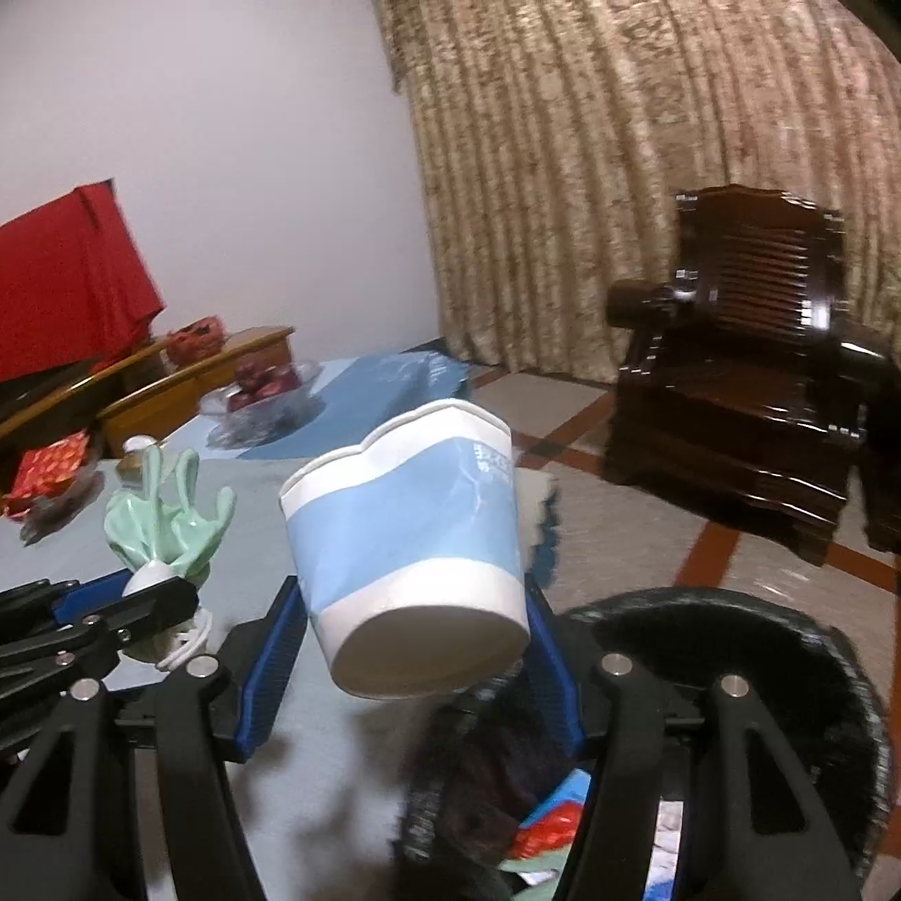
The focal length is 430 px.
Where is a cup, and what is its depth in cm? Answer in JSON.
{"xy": [402, 524], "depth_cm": 10.1}
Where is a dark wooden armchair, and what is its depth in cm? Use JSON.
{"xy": [745, 386], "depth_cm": 95.1}
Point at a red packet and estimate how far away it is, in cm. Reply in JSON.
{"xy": [48, 470], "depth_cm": 64.3}
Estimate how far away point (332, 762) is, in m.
0.240
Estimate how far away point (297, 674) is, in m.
0.313
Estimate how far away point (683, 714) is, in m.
0.060
